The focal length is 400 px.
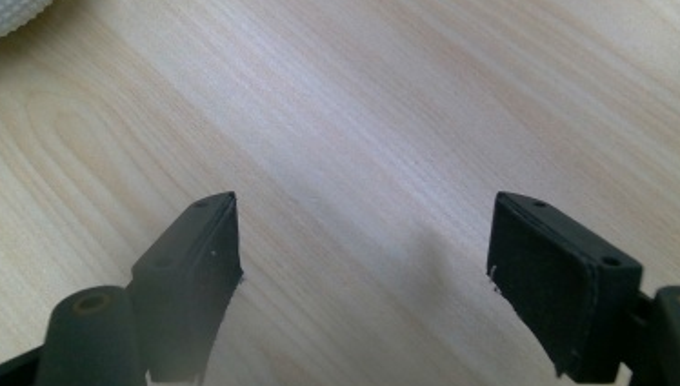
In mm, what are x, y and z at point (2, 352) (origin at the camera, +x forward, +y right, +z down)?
(115, -102, 48)

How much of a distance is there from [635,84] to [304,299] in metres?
0.141

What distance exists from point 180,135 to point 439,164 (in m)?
0.088

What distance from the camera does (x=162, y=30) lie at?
13.9 cm

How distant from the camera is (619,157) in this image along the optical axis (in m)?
0.140

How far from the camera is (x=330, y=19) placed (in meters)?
0.144

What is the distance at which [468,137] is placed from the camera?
0.138 metres

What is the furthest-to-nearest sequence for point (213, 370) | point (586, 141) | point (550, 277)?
point (586, 141) → point (213, 370) → point (550, 277)

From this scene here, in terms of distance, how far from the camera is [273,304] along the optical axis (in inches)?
4.87

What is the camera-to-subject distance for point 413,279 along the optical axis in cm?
12.8

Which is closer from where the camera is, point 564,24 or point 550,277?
point 550,277

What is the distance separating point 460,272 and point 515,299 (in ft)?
0.128

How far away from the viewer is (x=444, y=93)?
0.141 metres

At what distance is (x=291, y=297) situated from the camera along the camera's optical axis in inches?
4.90

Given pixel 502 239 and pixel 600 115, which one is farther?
pixel 600 115

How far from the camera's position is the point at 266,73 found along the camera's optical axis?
13.8 centimetres

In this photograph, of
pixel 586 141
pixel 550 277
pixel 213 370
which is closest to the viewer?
pixel 550 277

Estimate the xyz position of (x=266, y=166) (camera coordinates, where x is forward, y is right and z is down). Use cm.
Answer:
(13.2, -2.5, -0.9)

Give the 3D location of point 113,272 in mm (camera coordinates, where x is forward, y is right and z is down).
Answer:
(122, -71, 25)

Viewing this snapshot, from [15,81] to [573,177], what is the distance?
0.640ft

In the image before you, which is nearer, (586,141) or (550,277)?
(550,277)

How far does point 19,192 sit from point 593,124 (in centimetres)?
19.7

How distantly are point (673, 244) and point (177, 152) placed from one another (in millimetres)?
170
